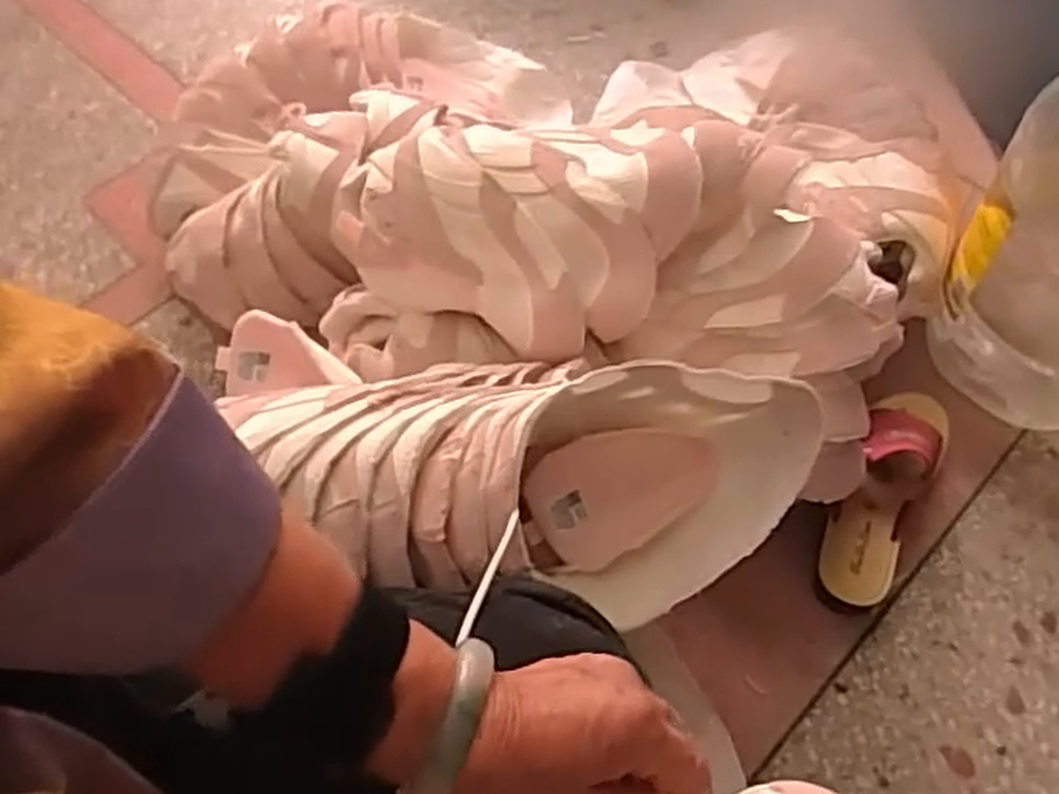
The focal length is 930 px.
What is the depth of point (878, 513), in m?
0.787
